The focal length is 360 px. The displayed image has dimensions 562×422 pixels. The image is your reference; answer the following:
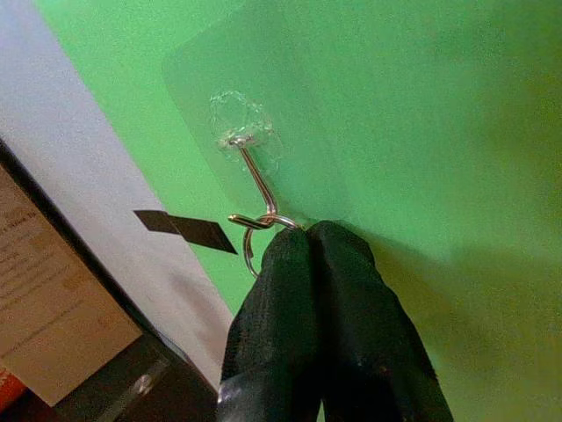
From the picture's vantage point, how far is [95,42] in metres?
0.113

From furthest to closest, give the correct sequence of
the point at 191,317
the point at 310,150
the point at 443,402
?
the point at 191,317 → the point at 310,150 → the point at 443,402

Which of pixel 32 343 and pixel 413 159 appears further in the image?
pixel 32 343

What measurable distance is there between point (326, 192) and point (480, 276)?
0.125 ft

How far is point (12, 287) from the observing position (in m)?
0.456

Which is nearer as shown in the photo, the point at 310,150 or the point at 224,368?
the point at 224,368

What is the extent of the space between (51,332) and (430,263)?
1.872ft

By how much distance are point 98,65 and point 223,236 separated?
75mm

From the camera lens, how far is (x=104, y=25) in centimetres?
10.2

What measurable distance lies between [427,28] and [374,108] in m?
0.016

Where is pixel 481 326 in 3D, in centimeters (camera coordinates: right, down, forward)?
(4.6, 2.7, 8.1)

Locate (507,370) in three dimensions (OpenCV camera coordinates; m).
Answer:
(0.054, 0.038, 0.083)

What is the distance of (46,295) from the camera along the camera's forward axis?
47.9cm

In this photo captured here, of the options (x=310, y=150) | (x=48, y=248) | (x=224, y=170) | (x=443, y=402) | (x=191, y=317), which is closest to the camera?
(x=443, y=402)

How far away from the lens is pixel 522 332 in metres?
0.075

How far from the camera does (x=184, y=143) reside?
0.113 meters

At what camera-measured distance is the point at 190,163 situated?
11.9cm

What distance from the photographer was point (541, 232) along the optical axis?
6.0 cm

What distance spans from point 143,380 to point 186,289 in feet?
1.063

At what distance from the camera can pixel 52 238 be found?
47.2 cm

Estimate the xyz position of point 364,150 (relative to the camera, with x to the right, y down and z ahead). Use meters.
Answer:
(0.017, -0.012, 0.073)

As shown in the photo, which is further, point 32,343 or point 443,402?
point 32,343

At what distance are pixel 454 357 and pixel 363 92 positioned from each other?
2.87 inches
